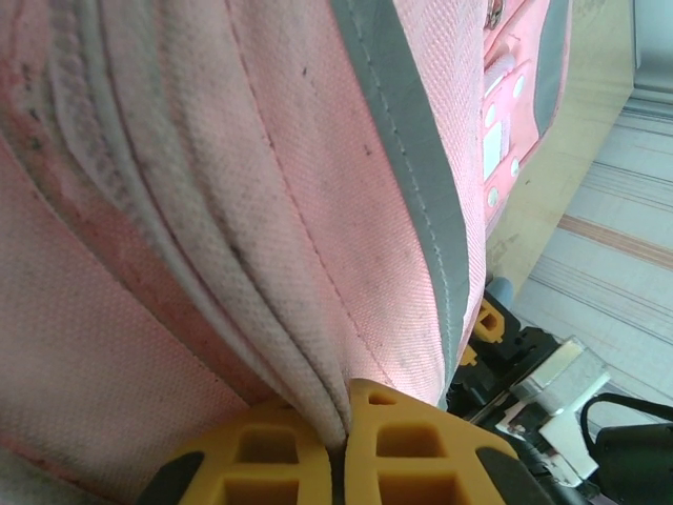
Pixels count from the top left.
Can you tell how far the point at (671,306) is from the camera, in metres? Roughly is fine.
About 0.63 metres.
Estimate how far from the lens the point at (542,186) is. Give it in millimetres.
About 564 millimetres.
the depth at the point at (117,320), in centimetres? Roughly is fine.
About 6 centimetres.
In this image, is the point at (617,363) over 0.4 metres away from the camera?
Yes.
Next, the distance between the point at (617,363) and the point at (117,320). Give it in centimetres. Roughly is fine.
About 79 centimetres.
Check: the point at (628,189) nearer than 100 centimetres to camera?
Yes.
